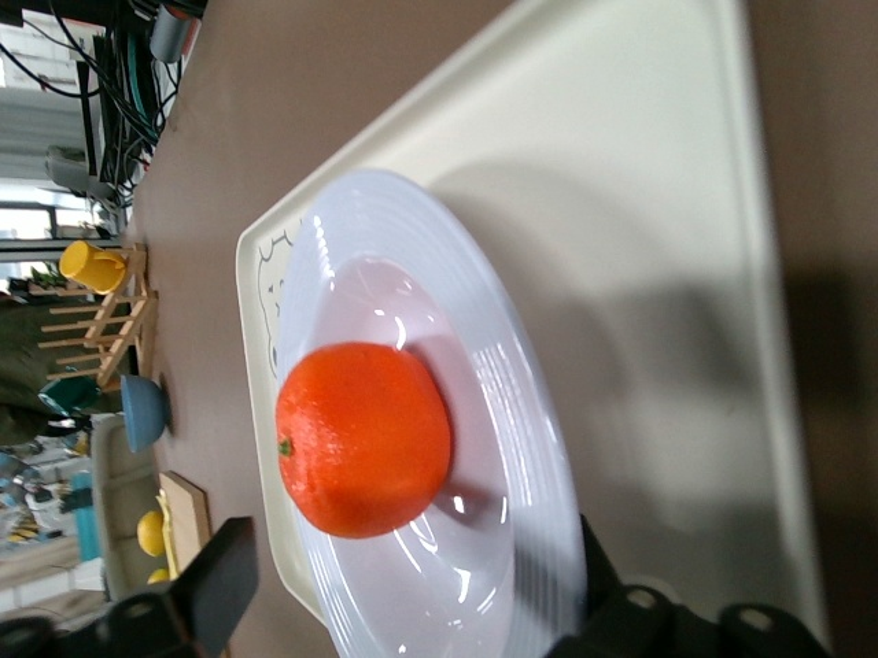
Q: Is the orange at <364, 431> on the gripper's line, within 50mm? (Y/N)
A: Y
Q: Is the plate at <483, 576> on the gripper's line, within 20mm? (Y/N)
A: N
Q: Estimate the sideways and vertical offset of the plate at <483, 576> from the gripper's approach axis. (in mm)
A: 26mm right, 30mm down
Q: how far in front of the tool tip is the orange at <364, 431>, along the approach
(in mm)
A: 11mm
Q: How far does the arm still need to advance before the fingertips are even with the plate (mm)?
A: 20mm
